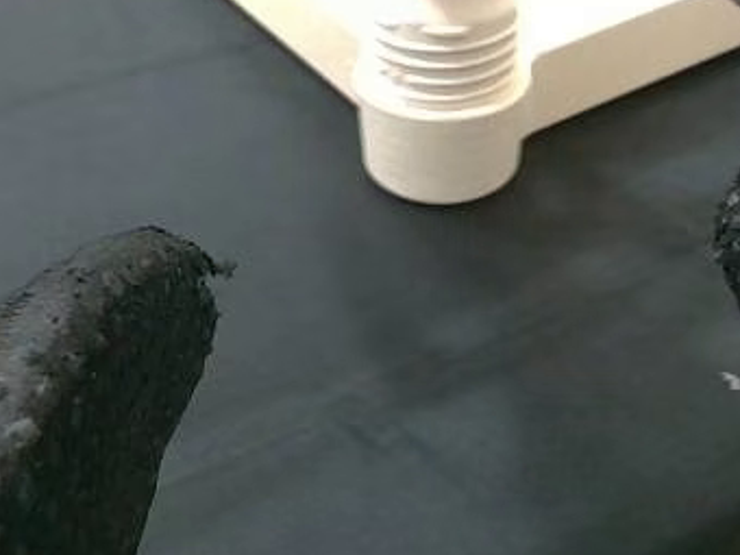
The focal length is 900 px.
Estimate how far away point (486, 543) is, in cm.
20.6
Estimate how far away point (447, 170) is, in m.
0.285
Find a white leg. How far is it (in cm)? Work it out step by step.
Position in the image: (440, 70)
Edge pixels: (371, 14), (514, 14)
Apparent span = 514 - 371 = 143 px
True span ≈ 4.4 cm
Depth = focal length · true span / apparent span = 900 · 4.4 / 143 = 27.7 cm
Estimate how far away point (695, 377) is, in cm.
24.0
